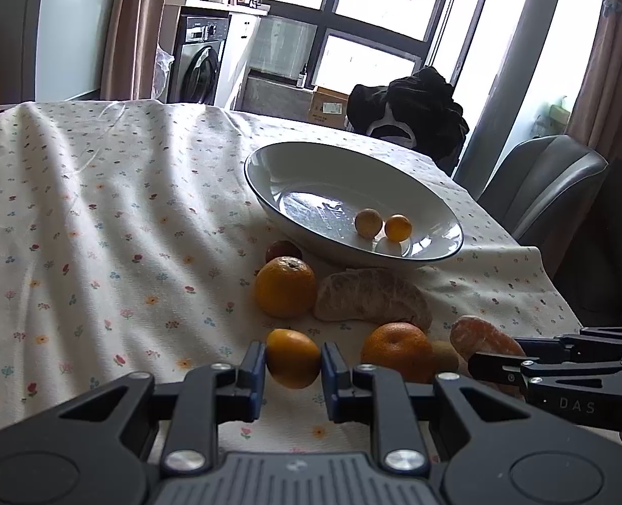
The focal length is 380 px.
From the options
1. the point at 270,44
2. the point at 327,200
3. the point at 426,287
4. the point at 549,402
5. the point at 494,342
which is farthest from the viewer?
the point at 270,44

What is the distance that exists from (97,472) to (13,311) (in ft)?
0.607

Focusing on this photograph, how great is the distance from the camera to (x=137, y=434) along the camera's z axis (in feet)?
0.232

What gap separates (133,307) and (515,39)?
1460mm

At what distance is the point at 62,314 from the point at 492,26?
80.26 inches

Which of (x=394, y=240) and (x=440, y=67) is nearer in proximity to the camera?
(x=394, y=240)

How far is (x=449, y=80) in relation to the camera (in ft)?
5.988

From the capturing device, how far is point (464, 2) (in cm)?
190.9

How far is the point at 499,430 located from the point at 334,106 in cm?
260.0

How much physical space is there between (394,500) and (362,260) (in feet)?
0.721

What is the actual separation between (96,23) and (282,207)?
3.495ft

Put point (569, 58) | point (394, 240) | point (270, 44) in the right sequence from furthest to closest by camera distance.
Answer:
1. point (270, 44)
2. point (569, 58)
3. point (394, 240)

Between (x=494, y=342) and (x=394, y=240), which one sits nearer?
(x=494, y=342)

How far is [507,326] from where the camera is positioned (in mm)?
297

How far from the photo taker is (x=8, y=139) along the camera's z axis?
1.049 feet

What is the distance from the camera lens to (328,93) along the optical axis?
244.6cm

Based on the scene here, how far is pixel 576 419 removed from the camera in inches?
5.39

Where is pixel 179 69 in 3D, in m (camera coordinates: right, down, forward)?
(-0.599, -0.854, 1.512)

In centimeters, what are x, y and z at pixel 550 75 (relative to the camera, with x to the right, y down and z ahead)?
(90.6, -66.9, 108.3)

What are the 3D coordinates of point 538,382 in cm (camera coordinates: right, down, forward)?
(12.0, 6.7, 16.2)

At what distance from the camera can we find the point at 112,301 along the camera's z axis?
0.201m

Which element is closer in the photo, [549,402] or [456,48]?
[549,402]

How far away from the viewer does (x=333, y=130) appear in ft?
2.012
